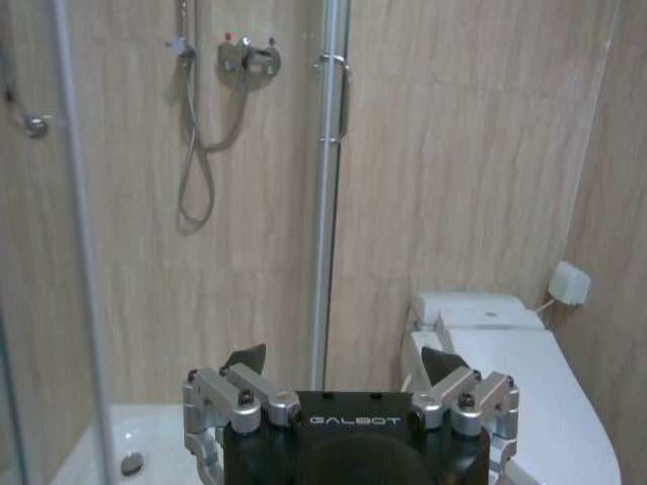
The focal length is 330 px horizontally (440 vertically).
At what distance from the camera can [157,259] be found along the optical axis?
126.8cm

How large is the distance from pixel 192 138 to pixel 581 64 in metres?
1.55

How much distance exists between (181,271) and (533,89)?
59.35 inches

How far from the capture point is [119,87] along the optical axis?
1142 millimetres

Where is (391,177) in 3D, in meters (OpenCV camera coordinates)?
(0.251, -0.203, 1.332)

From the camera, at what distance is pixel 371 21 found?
3.964ft

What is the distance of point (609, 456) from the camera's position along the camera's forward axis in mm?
888

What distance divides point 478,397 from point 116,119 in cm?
135.2

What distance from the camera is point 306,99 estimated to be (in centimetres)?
121.2

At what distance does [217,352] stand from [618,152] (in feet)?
5.56

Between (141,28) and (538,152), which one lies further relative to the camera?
(538,152)

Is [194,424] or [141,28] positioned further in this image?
[141,28]

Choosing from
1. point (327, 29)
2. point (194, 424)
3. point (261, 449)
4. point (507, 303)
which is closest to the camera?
point (261, 449)

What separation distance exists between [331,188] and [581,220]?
120.5cm

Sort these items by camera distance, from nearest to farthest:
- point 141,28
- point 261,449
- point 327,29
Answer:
point 261,449, point 327,29, point 141,28

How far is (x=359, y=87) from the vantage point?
1247 millimetres

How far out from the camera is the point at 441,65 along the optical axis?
127.2 centimetres

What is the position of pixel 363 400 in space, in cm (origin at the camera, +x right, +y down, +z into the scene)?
(1.6, 5.5, 15.5)

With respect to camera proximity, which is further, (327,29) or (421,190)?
(421,190)

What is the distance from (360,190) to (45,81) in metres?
1.04

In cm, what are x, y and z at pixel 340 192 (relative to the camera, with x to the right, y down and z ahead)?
(4.3, -15.4, 130.0)

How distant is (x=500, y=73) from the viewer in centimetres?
130.9

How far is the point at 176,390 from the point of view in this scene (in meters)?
1.38
